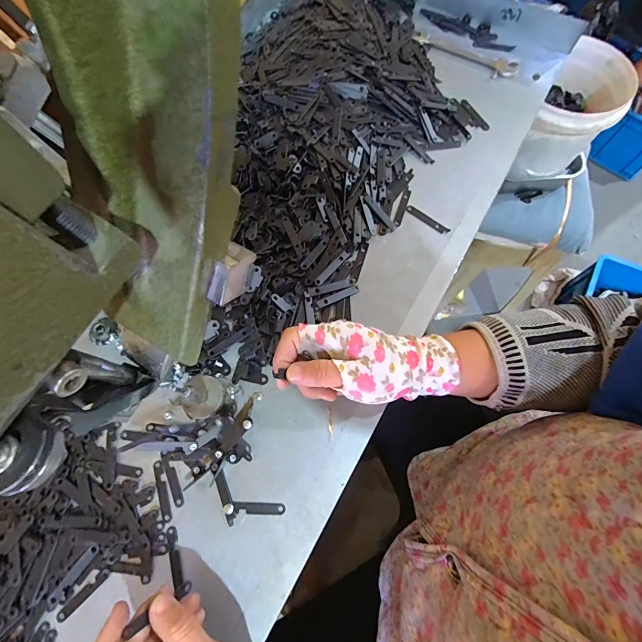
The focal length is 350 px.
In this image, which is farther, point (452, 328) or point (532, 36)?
point (452, 328)

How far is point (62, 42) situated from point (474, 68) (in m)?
0.516

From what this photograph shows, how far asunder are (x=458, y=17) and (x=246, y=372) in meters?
0.555

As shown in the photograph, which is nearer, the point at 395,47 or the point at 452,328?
the point at 395,47

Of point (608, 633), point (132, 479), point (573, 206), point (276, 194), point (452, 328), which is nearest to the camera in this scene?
point (608, 633)

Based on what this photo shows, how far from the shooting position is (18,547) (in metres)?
0.290

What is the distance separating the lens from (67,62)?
91 mm

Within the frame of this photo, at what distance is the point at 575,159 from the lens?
66.0 cm

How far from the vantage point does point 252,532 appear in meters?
0.298

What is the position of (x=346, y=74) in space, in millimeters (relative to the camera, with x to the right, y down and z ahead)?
(31, -301, 423)

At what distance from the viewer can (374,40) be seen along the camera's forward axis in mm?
448

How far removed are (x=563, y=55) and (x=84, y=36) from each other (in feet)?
1.925

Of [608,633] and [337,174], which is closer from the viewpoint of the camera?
[608,633]

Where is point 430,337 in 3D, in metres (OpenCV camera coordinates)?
(0.097, 0.015, 0.304)

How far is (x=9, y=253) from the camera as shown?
0.078 meters

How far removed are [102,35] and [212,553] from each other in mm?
343

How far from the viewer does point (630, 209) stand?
128.9cm

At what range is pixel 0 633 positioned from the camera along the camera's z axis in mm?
278

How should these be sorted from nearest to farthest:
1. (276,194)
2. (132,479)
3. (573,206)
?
(132,479)
(276,194)
(573,206)

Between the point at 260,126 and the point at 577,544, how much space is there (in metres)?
0.461

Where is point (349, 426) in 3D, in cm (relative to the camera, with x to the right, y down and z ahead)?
(2.7, 9.8, 32.2)

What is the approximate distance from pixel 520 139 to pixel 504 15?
18.8cm

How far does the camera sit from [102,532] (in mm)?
296
